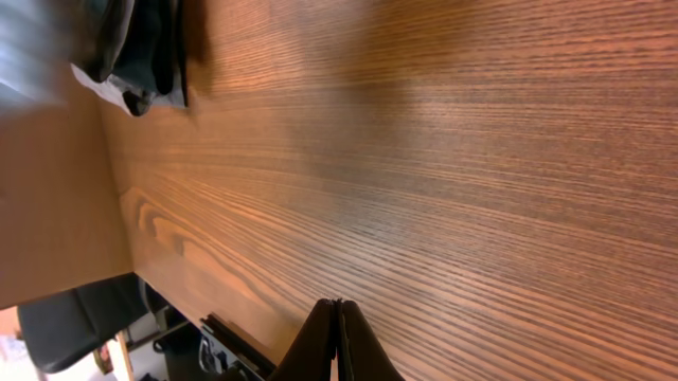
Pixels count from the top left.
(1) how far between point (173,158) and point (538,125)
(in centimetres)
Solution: 49.5 centimeters.
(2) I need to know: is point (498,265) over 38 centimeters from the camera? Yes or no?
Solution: No.
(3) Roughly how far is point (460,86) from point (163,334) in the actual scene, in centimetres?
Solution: 244.4 centimeters.
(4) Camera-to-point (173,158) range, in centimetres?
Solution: 52.6 centimeters.
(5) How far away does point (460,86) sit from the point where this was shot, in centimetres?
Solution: 21.0 centimeters.
